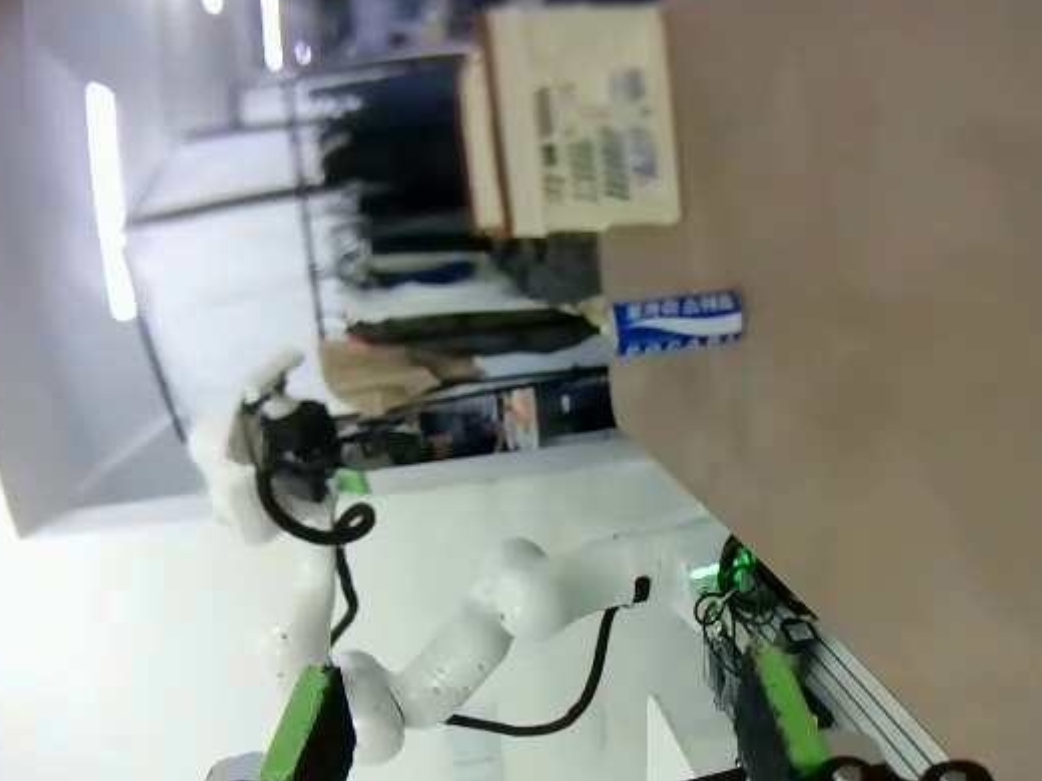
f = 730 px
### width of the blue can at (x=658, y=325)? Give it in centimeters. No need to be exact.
It measures about 5 cm.

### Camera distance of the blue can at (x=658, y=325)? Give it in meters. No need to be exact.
Maybe 0.66 m.

